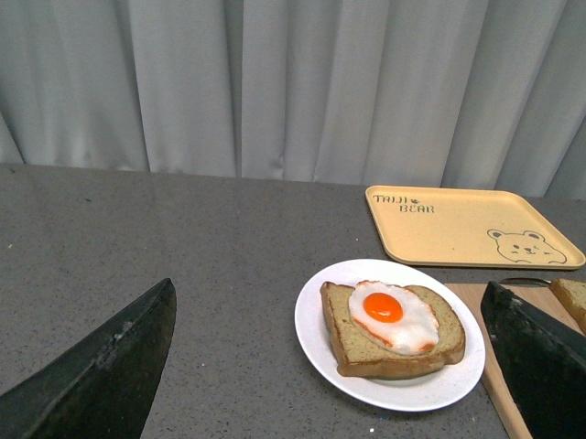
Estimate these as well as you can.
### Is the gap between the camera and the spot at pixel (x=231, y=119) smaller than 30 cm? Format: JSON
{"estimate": false}

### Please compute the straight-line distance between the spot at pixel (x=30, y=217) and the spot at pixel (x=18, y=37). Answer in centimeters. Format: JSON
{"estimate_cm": 30.2}

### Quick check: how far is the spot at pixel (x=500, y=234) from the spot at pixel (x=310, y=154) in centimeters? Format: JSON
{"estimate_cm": 36.2}

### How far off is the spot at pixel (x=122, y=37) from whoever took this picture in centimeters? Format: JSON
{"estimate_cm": 60.2}

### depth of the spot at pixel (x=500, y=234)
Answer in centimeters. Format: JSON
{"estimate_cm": 61.6}

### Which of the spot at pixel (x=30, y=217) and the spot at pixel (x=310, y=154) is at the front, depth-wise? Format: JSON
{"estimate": "spot at pixel (x=30, y=217)"}

